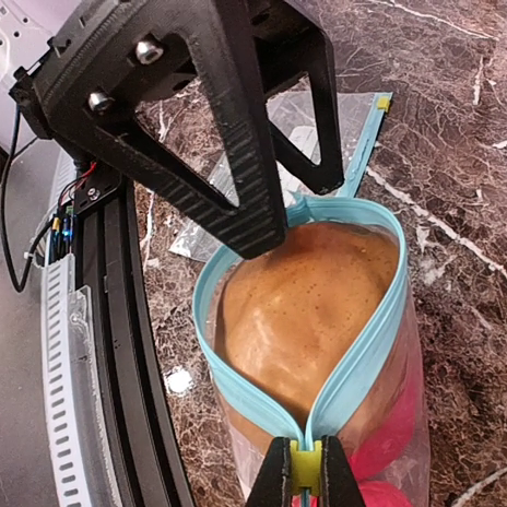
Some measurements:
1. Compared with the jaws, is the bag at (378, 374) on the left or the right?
right
